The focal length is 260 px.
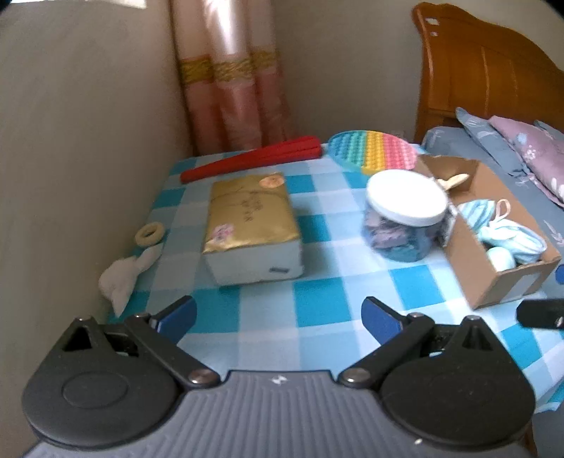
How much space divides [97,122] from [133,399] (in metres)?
0.335

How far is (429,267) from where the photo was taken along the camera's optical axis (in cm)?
27.7

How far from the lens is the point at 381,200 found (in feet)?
0.868

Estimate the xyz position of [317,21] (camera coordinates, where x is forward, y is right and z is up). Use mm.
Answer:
(823, 161, 911)

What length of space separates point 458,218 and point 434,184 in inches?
2.22

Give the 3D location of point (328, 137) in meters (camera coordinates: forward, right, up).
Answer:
(1.199, 0.237, 0.484)

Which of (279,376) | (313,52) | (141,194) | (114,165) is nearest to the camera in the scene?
(279,376)

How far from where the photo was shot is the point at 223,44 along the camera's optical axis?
43.0cm

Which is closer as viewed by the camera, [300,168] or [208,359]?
[208,359]

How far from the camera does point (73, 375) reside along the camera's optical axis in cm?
4.7

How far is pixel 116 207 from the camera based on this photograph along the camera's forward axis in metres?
0.304

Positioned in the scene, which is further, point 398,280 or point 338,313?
point 398,280

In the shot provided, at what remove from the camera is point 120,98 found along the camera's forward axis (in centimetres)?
29.5

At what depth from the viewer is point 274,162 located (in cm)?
48.0

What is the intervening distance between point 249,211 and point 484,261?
0.251m

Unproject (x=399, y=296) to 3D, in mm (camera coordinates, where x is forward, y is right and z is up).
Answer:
(254, 128, -63)

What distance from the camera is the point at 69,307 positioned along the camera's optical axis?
0.637 feet

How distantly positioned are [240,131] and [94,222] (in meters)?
0.411

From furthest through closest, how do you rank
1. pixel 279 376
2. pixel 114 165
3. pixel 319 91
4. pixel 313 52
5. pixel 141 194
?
pixel 319 91
pixel 313 52
pixel 141 194
pixel 114 165
pixel 279 376

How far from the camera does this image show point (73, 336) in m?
0.067

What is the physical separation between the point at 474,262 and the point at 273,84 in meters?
0.616

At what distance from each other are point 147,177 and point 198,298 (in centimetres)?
25.3

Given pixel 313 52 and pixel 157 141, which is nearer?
pixel 157 141
